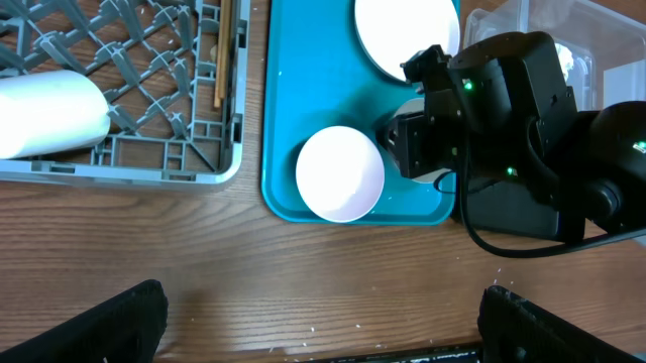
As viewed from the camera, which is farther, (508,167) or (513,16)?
(513,16)

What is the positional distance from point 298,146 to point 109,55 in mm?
238

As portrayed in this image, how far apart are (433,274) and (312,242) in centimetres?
20.8

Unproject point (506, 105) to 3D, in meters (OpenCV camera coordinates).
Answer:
(0.139, -0.059, 0.249)

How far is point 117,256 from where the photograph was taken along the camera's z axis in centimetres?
36.7

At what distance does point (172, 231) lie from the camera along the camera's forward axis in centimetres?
38.7

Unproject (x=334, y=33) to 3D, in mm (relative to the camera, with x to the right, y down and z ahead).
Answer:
(15, -213, 468)

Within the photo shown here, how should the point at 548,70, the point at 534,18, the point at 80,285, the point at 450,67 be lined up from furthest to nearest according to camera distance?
the point at 534,18
the point at 80,285
the point at 450,67
the point at 548,70

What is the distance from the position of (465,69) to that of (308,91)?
0.243 meters

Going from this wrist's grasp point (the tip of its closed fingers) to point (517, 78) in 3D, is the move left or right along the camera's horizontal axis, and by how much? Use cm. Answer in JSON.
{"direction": "right", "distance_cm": 13.9}

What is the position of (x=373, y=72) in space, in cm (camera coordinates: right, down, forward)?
(7.4, -16.4, 48.7)

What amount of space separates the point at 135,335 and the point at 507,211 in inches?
23.93

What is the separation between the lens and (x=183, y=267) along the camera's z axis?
39.0cm

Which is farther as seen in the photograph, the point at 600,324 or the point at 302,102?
the point at 600,324

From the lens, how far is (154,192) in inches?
15.06

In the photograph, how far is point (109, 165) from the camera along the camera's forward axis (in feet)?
1.159

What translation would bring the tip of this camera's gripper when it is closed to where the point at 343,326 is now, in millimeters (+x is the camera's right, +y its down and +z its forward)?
(28, 167, 361)

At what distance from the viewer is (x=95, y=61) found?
0.352m

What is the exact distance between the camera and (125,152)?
0.368 meters

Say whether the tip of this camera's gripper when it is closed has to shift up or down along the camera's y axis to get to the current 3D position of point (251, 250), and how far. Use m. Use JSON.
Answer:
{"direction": "down", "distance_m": 0.053}

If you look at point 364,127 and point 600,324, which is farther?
point 600,324

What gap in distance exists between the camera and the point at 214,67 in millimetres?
395

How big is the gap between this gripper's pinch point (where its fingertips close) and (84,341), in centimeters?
5.6

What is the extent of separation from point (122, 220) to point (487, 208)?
1.756 feet

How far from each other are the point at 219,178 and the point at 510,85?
0.835ft

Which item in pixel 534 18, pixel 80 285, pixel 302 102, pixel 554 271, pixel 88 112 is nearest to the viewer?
pixel 88 112

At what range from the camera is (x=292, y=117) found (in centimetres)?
44.2
